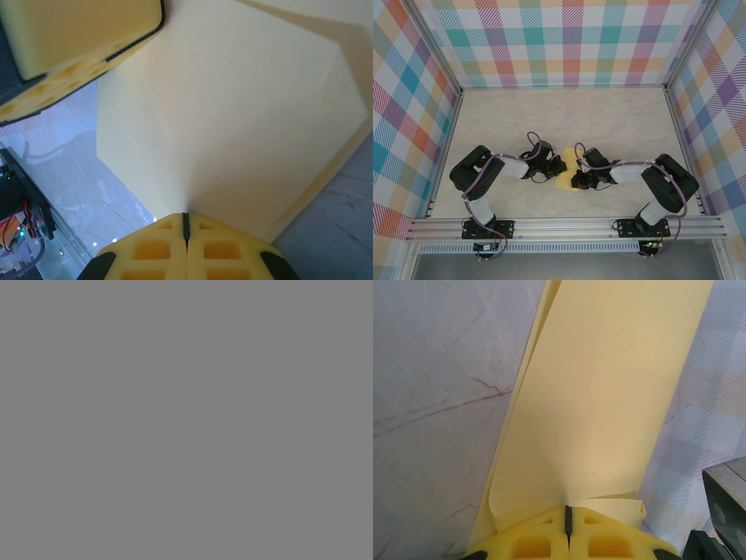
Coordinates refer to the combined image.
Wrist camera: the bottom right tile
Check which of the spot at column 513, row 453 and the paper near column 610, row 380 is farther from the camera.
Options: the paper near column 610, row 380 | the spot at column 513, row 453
the paper near column 610, row 380
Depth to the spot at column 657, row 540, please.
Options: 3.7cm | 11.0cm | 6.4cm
6.4cm
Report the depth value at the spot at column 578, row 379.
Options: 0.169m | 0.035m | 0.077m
0.077m
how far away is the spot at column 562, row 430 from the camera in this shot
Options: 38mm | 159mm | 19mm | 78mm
78mm
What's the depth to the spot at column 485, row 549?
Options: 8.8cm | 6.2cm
6.2cm
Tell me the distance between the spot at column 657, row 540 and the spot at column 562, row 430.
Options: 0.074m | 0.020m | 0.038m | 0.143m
0.038m
